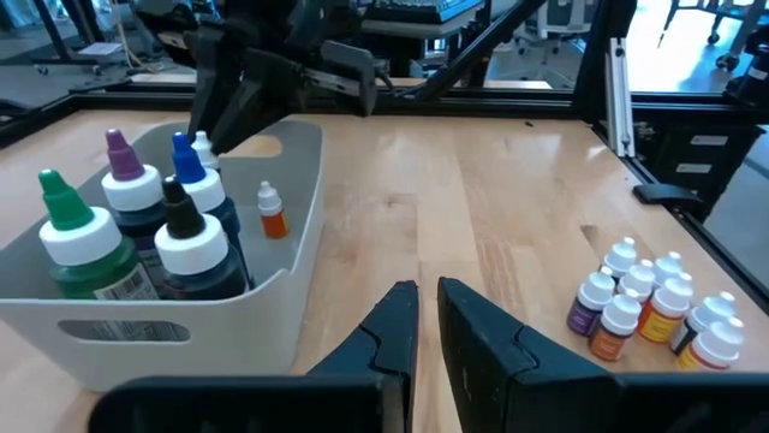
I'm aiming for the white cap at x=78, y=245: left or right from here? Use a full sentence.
For alignment with the white cap at x=78, y=245, the direction of travel is left.

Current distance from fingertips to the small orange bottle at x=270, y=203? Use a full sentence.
From the end effector fingertips to the small orange bottle at x=270, y=203 it is 22.0 cm.

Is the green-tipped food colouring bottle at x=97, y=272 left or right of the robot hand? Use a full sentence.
Aligning the TCP with the green-tipped food colouring bottle at x=97, y=272 requires a shift to the left.

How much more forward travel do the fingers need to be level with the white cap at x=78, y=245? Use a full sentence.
The forward distance from the fingertips along the approach axis to the white cap at x=78, y=245 is 5.8 cm.

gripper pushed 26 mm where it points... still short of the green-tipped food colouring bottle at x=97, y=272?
yes

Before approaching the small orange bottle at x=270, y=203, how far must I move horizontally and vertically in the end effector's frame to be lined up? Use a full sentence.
The alignment correction needed for the small orange bottle at x=270, y=203 in the end effector's frame is 10.2 cm to the left and 3.6 cm down.

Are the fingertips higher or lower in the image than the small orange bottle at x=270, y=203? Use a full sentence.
The fingertips are lower in the image.

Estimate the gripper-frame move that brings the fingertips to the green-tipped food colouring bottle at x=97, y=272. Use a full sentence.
The fingertips will meet the green-tipped food colouring bottle at x=97, y=272 after a gripper-frame move of 14.4 cm to the left, 2.7 cm down and 6.1 cm forward.

